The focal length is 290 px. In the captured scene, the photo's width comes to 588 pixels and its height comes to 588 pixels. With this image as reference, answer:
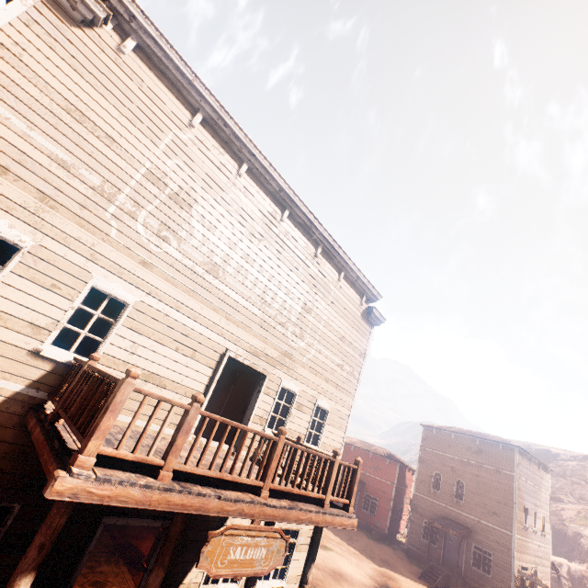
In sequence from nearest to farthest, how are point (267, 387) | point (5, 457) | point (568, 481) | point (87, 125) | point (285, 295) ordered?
point (5, 457), point (87, 125), point (267, 387), point (285, 295), point (568, 481)

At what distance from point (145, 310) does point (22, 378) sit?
7.69 ft

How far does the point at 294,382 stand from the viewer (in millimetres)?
9953

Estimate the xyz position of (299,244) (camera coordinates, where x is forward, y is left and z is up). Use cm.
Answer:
(1050, -21, 176)

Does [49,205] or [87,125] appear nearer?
[49,205]

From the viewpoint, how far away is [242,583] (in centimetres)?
812

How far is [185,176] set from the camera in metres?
7.51

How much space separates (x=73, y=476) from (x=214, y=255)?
19.0 feet

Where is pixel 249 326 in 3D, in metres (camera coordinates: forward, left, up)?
(8.70, 1.32, -0.97)

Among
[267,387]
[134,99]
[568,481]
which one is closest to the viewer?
[134,99]

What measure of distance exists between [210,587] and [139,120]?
37.9 ft

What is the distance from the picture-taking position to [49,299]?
546 cm

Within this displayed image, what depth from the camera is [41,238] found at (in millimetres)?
5434

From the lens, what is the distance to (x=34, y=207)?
5.37 metres

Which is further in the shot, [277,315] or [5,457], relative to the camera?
[277,315]

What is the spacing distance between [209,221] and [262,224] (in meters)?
1.85

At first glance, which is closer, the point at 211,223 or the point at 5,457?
the point at 5,457

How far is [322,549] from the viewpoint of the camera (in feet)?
63.8

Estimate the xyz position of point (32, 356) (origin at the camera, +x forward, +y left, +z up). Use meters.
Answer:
(5.27, 4.68, -1.11)

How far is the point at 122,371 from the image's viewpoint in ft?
20.6

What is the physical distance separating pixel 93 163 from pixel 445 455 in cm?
3319

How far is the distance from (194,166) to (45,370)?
5621 millimetres

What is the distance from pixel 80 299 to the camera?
5.77m
